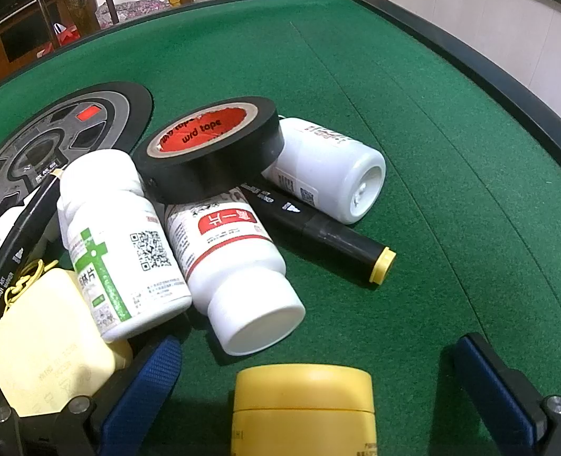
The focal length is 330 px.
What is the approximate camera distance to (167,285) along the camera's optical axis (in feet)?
0.30

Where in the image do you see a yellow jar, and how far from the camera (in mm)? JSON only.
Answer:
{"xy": [303, 429], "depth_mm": 63}

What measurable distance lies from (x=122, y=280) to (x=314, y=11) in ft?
1.43

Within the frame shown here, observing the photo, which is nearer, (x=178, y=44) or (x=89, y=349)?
(x=89, y=349)

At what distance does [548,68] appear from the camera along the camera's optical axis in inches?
24.62

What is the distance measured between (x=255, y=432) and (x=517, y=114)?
0.26 metres

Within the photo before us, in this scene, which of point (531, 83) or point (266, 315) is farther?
point (531, 83)

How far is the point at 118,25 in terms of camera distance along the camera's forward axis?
1.492ft

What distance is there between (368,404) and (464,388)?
0.143 ft

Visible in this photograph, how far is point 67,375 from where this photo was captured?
8.0 cm

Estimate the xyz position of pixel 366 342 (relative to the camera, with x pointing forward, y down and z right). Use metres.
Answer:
(0.107, 0.041, 0.030)

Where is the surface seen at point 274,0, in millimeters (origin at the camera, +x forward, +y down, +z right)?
(441, -375, -22)

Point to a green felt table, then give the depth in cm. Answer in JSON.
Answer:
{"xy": [478, 178], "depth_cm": 15.4}

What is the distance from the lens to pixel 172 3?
1594 mm

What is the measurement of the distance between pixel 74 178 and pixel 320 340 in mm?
105

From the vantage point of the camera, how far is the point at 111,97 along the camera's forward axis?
0.819ft

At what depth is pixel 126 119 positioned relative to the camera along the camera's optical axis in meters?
0.22

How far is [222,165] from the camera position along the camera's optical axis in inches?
4.11
